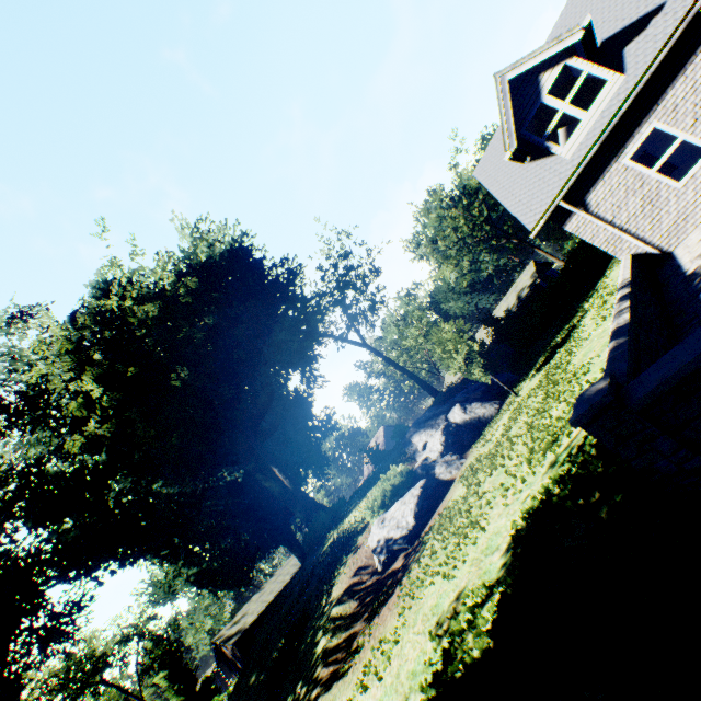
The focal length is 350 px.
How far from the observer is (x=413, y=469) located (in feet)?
55.6

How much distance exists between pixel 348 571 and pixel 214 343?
1842cm

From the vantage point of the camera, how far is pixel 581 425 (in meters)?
3.16

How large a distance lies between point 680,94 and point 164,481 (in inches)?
1430

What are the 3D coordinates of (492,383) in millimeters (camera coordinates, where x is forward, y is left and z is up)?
(22203, -8985, -2116)

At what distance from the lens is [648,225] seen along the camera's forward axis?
990cm

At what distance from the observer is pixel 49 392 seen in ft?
86.7

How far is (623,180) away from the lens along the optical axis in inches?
389

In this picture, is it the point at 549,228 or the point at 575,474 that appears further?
the point at 549,228

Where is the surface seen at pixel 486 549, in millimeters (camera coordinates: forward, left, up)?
(6047, -2353, -3430)

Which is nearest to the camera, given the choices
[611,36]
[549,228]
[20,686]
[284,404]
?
[611,36]

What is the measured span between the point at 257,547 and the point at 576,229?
43211 mm

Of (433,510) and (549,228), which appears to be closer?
(433,510)

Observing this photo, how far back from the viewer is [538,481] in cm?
621

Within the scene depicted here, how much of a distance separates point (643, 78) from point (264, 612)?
54.3 meters

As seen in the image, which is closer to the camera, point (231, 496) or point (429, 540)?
point (429, 540)

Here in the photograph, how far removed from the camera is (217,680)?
7844 cm

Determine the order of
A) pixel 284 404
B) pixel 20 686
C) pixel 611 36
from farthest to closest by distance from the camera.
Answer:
pixel 284 404 → pixel 20 686 → pixel 611 36

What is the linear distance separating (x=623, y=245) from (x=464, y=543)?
31.7ft

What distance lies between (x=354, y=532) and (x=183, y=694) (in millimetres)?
60406

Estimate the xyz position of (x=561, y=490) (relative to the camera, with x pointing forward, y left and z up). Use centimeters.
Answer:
(498, -299, -198)

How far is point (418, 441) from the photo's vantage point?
18766 mm

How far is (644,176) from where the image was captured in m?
9.62
